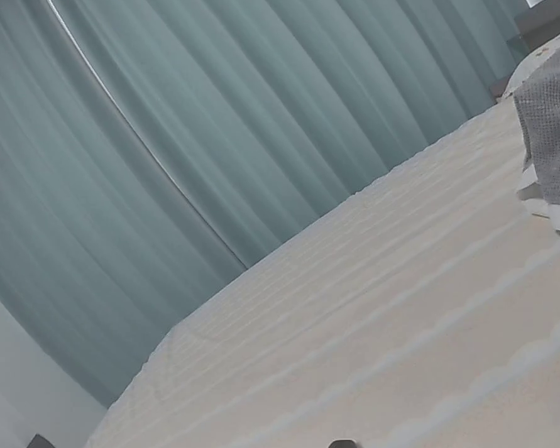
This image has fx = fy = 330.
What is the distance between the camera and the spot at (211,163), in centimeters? 147 cm.
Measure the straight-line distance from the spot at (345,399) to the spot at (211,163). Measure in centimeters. 136 cm.
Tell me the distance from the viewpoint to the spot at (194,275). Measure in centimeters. 165 cm.
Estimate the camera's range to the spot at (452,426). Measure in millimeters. 133 mm.
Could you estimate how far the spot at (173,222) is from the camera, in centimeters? 159 cm.
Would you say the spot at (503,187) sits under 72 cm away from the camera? Yes.
